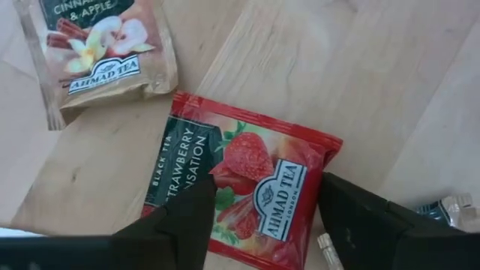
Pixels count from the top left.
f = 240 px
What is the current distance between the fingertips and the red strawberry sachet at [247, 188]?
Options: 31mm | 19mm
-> 19mm
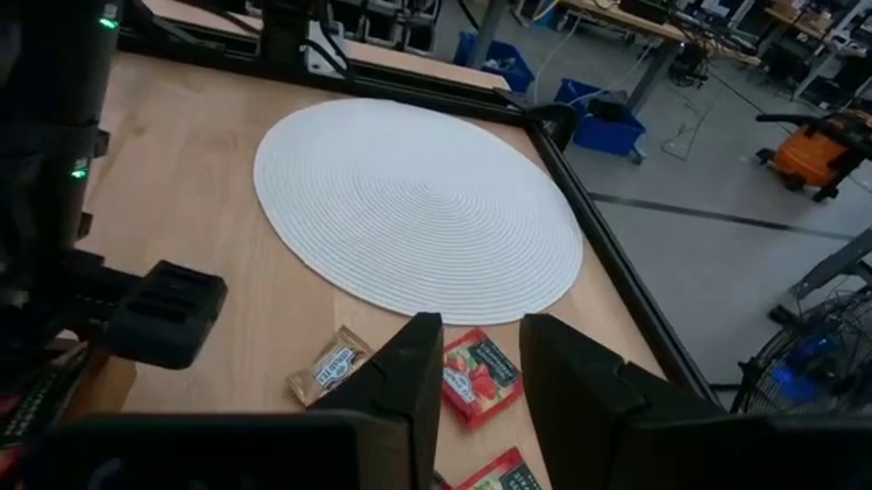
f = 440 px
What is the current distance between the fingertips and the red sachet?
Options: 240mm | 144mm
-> 240mm
